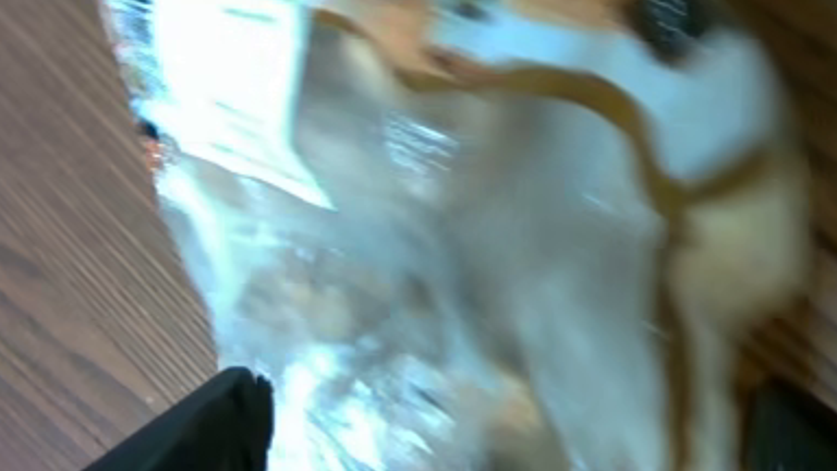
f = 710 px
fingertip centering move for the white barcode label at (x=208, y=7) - 2.0 inches left / 1.7 inches up
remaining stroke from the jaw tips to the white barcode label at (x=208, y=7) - 1.7 inches
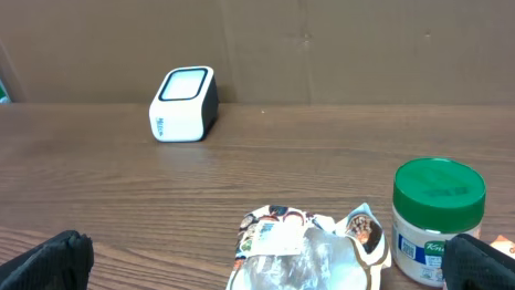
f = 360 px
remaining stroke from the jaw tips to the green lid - 6.0 inches
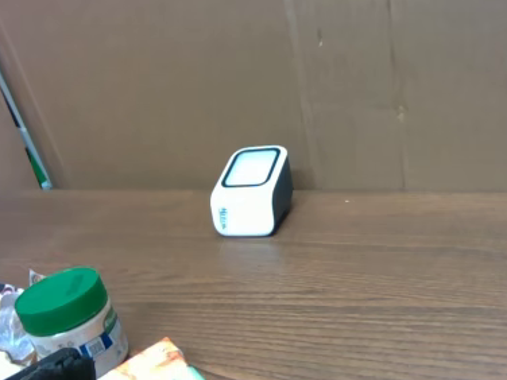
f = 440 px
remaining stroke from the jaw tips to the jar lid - 8.3 inches
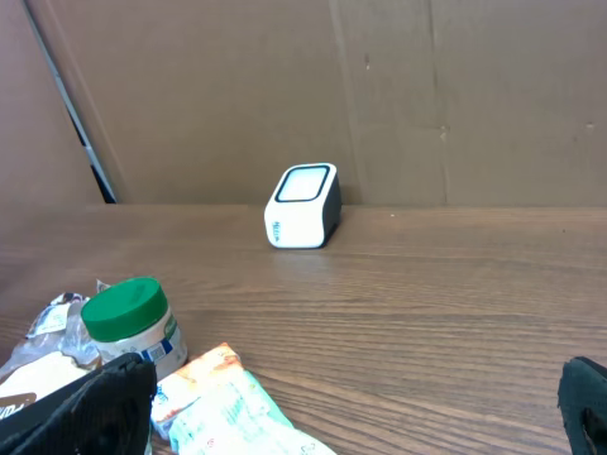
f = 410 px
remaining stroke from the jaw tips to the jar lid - 8.3 inches
